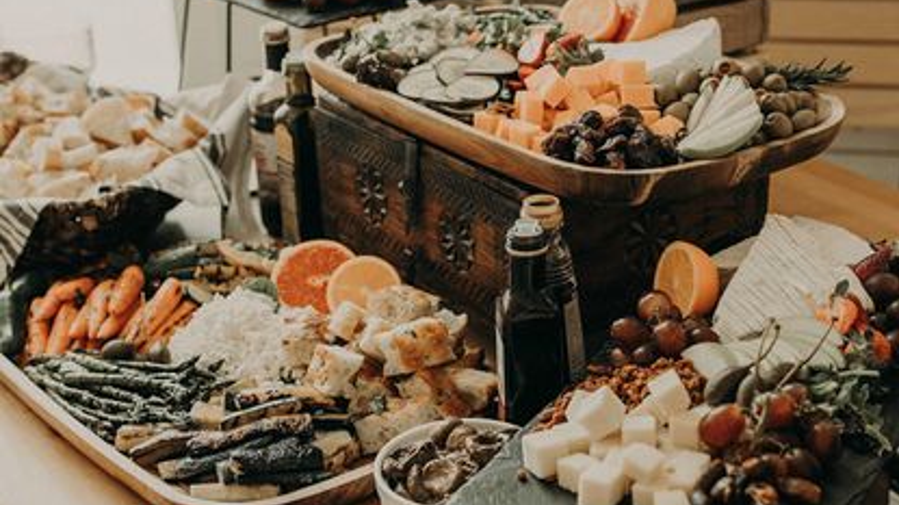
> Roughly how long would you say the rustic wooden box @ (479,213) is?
0.37 meters
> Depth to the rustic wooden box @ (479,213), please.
1.84 meters
